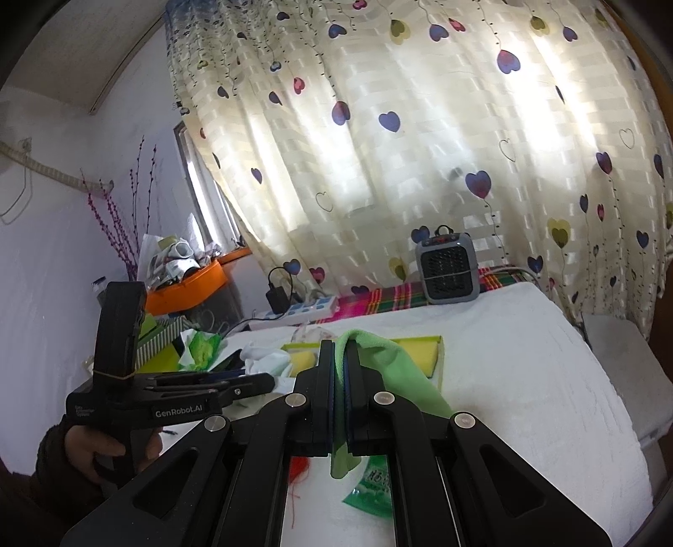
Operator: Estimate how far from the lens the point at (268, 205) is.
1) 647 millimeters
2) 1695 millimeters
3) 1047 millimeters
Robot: 1) 647 millimeters
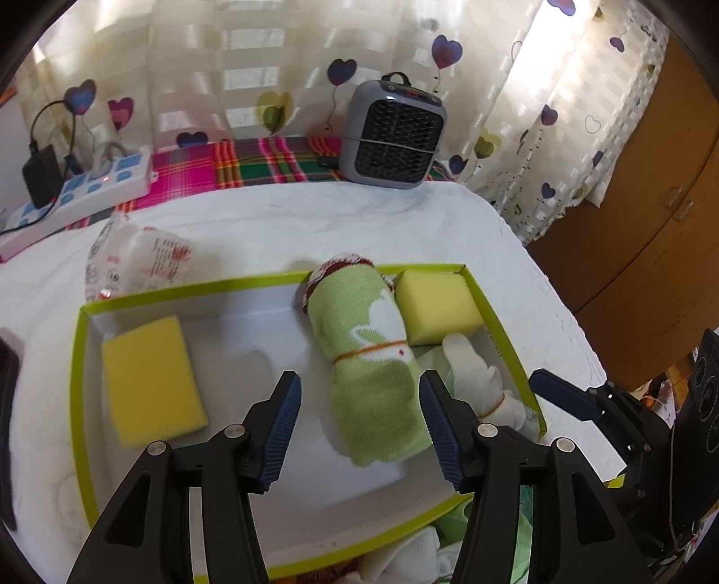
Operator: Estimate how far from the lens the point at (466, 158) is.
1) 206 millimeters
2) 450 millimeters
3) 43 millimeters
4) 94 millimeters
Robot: 2) 450 millimeters
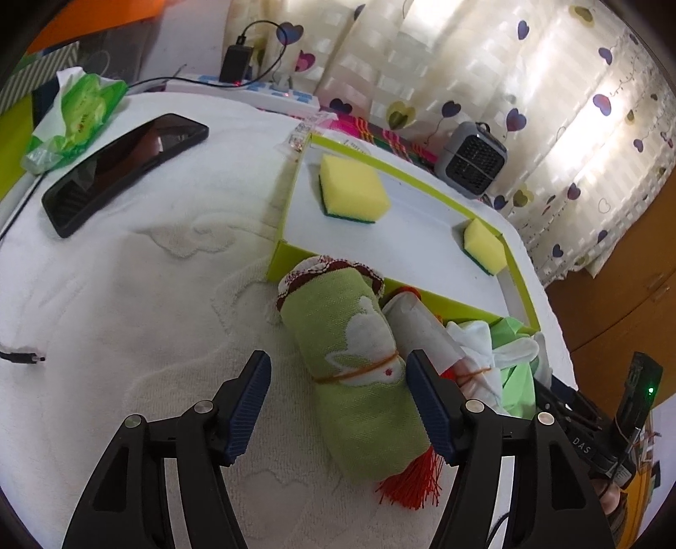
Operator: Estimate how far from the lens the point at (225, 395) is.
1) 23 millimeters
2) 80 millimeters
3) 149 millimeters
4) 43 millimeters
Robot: 2) 80 millimeters
